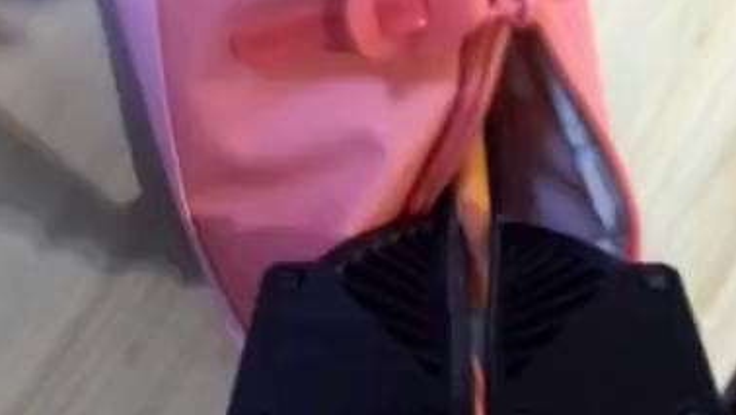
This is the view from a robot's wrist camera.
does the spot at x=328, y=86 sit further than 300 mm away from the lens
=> no
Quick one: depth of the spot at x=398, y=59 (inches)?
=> 7.1 in
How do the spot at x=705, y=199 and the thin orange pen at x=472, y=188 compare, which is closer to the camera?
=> the thin orange pen at x=472, y=188
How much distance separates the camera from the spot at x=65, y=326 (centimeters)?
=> 21.7 cm
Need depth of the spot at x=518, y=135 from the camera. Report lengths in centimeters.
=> 18.8 cm
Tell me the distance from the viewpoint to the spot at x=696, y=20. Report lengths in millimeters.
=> 337 mm
